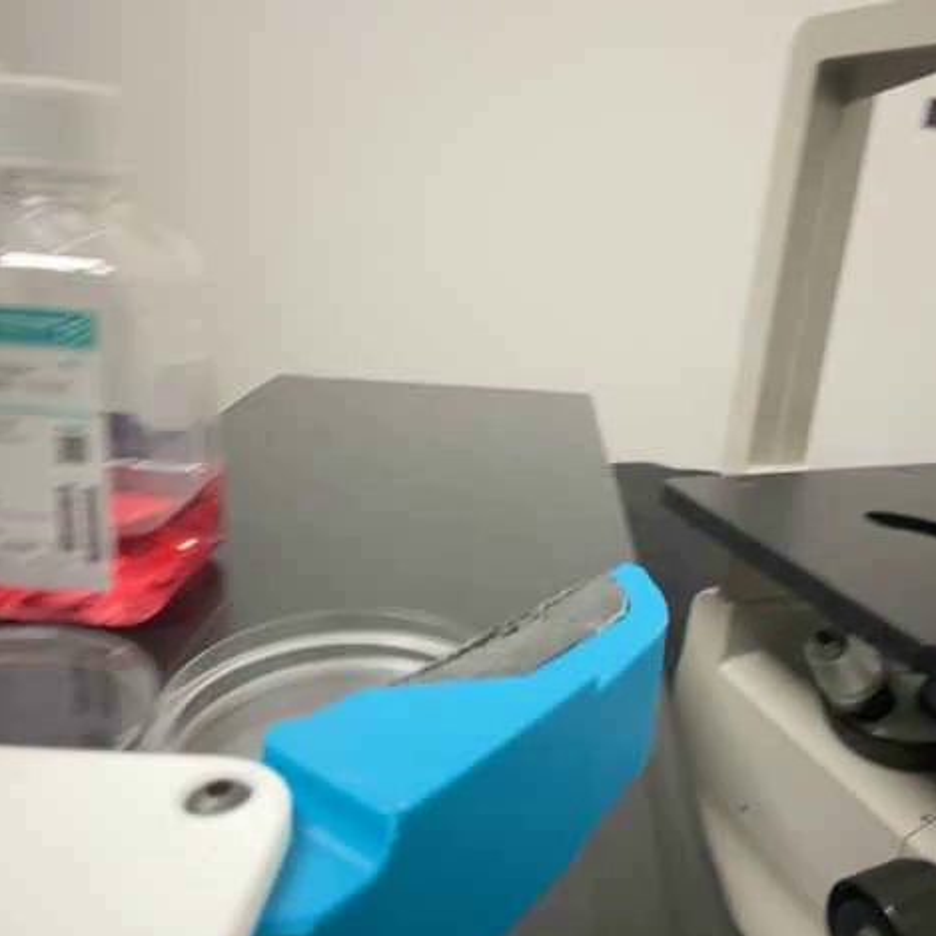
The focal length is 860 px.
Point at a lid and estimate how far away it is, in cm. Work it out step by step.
Position in the image: (278, 669)
Opposite edges: (150, 747), (401, 611)
Apparent size = sqrt((401 - 150)^2 + (747 - 611)^2) = 285 px
Actual size: about 8.7 cm
Distance = focal length * actual size / apparent size = 860 * 8.7 / 285 = 26.3 cm
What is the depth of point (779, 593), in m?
0.425
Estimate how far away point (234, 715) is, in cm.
24.8
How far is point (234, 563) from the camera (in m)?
0.346
